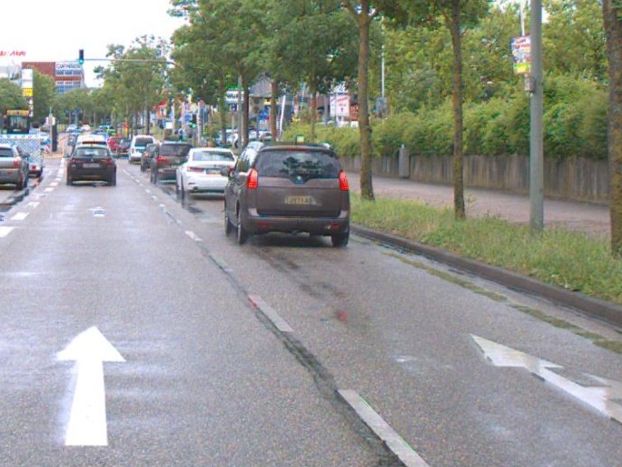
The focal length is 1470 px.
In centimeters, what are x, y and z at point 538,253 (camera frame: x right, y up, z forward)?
(275, -21, 1841)

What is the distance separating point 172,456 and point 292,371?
3065mm

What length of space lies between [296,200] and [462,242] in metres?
2.80

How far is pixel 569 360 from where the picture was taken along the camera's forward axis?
11.4 m

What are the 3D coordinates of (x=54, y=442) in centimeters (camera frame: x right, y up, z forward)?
(-133, -104, 759)

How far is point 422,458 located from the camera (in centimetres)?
753

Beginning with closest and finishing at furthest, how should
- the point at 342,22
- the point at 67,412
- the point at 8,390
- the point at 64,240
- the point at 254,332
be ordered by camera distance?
the point at 67,412
the point at 8,390
the point at 254,332
the point at 64,240
the point at 342,22

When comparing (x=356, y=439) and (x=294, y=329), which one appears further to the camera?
(x=294, y=329)

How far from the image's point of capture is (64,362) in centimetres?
1037

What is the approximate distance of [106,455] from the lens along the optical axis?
7.41 metres

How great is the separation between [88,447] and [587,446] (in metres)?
2.65

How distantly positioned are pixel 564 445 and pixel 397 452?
3.38 ft

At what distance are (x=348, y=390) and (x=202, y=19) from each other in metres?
40.8

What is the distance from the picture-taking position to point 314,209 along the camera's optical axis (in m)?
23.2

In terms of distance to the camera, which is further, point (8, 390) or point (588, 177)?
point (588, 177)

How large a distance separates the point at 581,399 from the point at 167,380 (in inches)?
105

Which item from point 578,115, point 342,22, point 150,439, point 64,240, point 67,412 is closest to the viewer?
point 150,439

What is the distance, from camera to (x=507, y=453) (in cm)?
777

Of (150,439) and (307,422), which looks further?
(307,422)

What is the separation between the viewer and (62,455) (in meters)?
7.33

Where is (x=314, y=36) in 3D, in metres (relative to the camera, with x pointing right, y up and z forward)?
(0.10, 5.02, 39.35)

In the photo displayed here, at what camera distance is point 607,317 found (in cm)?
1452

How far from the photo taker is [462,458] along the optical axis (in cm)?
758
